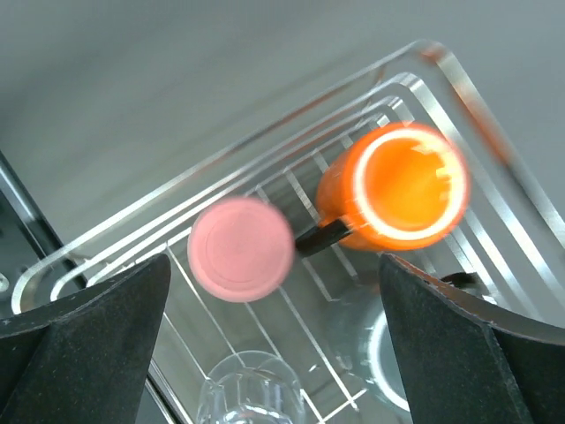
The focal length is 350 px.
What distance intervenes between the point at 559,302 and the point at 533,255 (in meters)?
0.053

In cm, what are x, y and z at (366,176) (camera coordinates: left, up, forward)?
(-5.3, 2.4, 21.6)

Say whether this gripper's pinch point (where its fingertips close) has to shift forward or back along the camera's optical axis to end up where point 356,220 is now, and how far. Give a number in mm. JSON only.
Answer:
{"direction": "forward", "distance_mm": 68}

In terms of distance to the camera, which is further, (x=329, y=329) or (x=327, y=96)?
(x=327, y=96)

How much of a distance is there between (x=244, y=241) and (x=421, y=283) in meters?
0.101

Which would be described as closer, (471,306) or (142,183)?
(471,306)

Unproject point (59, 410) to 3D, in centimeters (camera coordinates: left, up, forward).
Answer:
(4.8, -4.2, 7.4)

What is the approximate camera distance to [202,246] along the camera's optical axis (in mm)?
185

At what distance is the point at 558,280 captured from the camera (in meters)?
0.341

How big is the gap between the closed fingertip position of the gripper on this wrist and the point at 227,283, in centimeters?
4.6

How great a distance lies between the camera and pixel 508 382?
0.066 metres

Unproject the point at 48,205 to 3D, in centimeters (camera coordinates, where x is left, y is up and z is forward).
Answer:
(20.6, 0.8, 30.2)

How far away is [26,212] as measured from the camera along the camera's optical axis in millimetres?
299

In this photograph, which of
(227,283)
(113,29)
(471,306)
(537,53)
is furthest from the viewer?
(537,53)

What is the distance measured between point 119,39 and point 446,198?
315 mm

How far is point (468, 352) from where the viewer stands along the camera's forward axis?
7.9cm

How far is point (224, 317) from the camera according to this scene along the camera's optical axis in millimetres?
305

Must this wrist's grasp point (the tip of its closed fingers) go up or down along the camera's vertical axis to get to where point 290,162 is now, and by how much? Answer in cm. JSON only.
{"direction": "up", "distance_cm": 6.9}

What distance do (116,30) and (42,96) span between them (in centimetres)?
9.1

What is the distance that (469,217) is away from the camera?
1.103 ft

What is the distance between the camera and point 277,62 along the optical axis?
33.2 cm

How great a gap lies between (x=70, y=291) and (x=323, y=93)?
0.958ft

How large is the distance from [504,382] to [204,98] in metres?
0.315

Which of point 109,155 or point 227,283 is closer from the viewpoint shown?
point 227,283

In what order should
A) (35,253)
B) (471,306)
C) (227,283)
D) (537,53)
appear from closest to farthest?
1. (471,306)
2. (227,283)
3. (35,253)
4. (537,53)

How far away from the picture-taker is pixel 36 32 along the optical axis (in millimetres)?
313

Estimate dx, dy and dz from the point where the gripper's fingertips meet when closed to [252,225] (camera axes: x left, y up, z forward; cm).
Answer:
(1.3, 1.4, 3.8)
